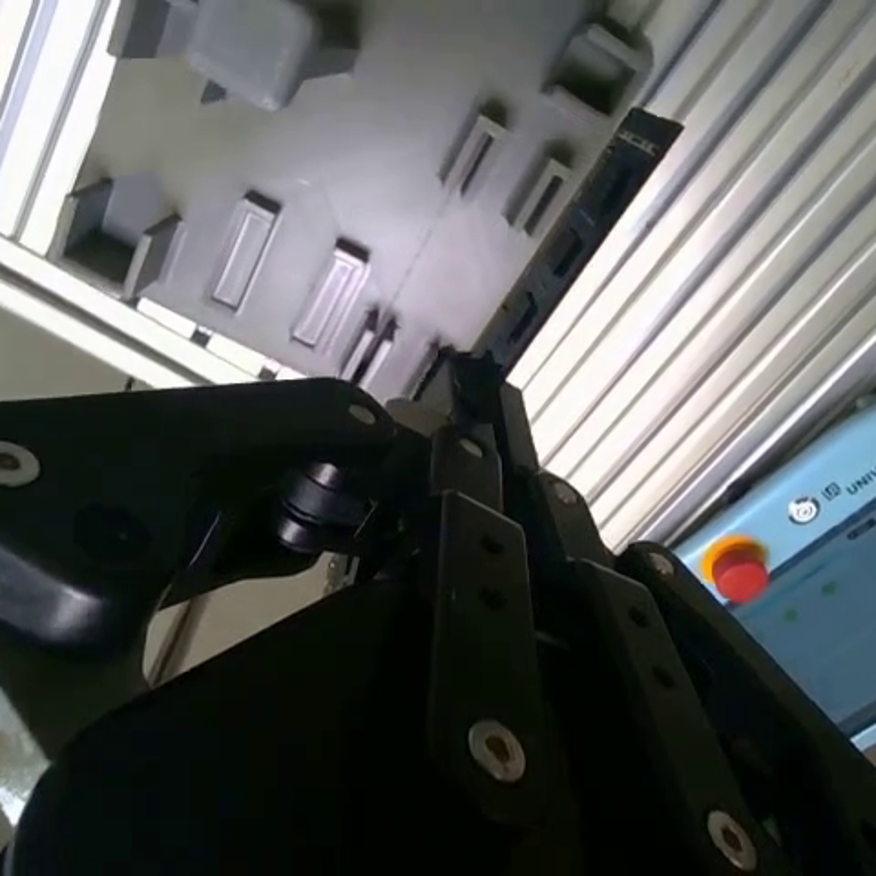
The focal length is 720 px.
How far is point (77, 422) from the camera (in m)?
0.081
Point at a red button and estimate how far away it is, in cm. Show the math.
Position in the image: (738, 573)
Endpoints: (728, 551), (752, 598)
Size in the image = √((752 - 728)² + (598 - 551)²) = 53 px
Physical size ≈ 2.9 cm
Distance from the camera = focal length × physical size / size in the image = 720 × 2.9 / 53 = 39.4 cm
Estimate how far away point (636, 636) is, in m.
0.086
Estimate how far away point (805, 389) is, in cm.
39.8
